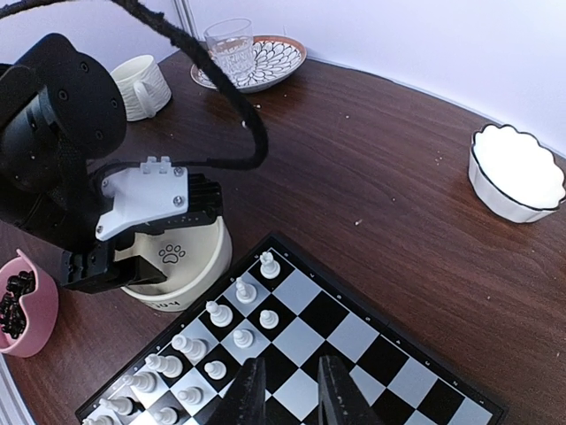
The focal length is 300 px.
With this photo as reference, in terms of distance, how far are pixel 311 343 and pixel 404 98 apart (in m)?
0.388

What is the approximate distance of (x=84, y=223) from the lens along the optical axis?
0.176 metres

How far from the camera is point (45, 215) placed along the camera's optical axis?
0.492 ft

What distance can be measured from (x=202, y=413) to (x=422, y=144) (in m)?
0.392

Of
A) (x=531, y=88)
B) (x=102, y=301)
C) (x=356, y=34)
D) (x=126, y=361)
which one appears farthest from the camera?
(x=356, y=34)

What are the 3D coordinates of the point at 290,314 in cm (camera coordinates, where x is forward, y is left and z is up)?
(24.5, -0.3, -8.8)

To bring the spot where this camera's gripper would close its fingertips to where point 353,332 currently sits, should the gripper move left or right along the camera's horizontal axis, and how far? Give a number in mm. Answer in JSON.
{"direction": "right", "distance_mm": 53}

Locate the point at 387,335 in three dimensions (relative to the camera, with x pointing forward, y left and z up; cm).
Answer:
(22.5, -8.3, -10.3)

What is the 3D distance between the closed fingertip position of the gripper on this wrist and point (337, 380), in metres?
0.022

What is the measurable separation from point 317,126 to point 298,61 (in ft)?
0.513

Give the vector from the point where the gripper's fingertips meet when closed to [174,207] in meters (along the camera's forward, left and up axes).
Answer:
(0.098, 0.076, 0.056)

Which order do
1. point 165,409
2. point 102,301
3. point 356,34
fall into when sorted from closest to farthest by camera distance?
point 165,409 → point 102,301 → point 356,34

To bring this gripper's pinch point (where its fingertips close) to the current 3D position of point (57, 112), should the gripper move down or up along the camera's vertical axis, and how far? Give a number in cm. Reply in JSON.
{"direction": "up", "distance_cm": 9.6}

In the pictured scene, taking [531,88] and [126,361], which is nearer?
[126,361]

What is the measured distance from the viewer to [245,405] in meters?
0.065

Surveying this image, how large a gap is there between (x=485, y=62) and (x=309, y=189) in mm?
345

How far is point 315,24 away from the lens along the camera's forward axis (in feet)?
1.604

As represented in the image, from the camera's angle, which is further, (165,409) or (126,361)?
(126,361)

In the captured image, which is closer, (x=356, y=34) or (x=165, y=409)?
(x=165, y=409)

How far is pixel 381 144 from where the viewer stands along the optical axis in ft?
1.224

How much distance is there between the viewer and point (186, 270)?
0.931 ft

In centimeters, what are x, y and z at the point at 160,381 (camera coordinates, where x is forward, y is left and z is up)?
(21.6, 11.0, -14.8)

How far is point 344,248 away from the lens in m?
0.294

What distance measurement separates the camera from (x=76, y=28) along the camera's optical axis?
446 mm

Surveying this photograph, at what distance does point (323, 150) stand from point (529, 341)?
0.326 meters

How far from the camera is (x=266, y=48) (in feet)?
1.758

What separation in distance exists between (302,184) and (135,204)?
0.665ft
